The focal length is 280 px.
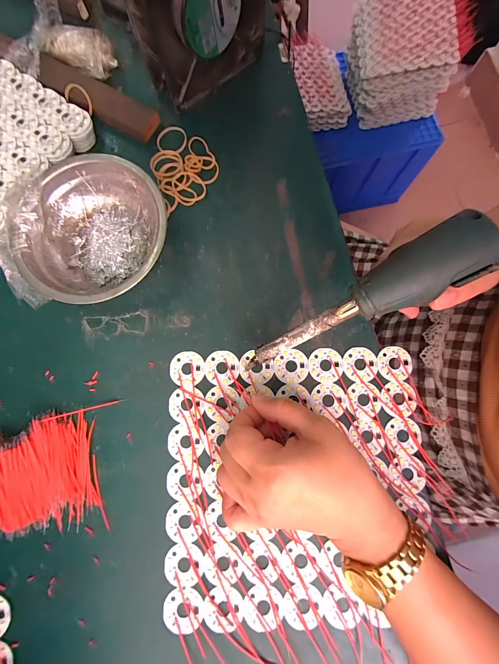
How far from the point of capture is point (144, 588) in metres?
0.22

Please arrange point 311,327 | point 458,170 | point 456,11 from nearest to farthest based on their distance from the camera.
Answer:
point 311,327 → point 456,11 → point 458,170

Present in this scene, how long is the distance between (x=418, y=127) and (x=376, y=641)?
1123 mm

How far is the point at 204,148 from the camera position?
29.1 cm

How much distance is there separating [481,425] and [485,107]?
1.53m

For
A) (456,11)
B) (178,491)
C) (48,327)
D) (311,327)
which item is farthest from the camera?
(456,11)

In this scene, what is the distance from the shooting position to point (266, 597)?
221mm

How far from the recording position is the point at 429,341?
0.30m

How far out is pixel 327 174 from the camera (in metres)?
0.86

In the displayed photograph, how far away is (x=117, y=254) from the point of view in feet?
0.88

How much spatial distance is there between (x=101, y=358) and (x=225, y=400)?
11.7 centimetres

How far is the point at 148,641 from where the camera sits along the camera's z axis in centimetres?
21.7

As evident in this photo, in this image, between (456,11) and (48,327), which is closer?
(48,327)

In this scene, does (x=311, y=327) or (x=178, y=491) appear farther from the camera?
(x=178, y=491)

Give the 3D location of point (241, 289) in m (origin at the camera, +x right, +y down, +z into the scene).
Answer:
(-0.007, -0.041, 0.268)

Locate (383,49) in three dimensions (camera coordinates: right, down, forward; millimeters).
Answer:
(339, -716, 707)

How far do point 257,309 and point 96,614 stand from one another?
0.27 metres

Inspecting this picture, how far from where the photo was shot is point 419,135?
2.709 ft

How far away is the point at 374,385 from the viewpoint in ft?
0.82

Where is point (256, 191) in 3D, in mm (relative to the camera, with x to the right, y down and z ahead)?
(7, -141, 284)

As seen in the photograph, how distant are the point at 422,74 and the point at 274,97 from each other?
699 mm

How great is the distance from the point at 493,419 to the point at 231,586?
260 millimetres

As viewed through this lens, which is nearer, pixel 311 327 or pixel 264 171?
pixel 311 327
